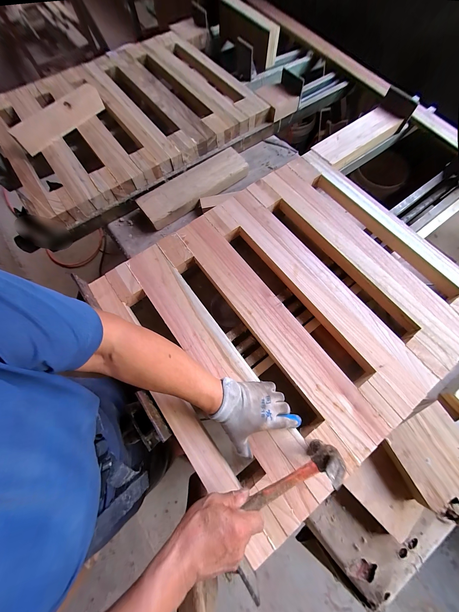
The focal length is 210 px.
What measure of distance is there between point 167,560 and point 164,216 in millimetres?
770

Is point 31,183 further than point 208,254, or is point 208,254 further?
point 31,183

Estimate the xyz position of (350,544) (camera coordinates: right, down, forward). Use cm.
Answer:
(26.8, 52.7, 46.3)

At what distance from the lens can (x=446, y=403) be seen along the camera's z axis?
0.530m

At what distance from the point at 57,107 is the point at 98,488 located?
3.868ft

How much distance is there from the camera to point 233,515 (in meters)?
0.305

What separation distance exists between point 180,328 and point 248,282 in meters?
0.211

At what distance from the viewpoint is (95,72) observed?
90.5 centimetres

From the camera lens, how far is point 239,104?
75.6cm

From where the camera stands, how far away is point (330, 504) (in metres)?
0.486

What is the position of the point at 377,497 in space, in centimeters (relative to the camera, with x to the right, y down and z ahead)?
(32.1, 41.5, 45.4)

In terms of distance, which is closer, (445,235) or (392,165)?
(445,235)

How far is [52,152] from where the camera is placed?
2.397ft

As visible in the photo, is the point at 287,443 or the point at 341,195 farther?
the point at 341,195

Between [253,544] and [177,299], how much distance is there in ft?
1.705

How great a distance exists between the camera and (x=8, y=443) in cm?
17.5

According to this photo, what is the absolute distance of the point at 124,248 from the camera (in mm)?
707

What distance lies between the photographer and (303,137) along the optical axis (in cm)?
152.2

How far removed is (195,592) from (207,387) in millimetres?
340

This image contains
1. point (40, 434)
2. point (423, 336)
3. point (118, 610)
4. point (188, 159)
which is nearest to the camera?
point (40, 434)

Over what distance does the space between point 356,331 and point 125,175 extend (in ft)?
2.721

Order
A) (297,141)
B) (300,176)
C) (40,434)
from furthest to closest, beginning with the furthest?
(297,141) > (300,176) > (40,434)

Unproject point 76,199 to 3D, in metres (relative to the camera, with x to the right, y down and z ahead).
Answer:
(-0.482, -0.336, 0.662)
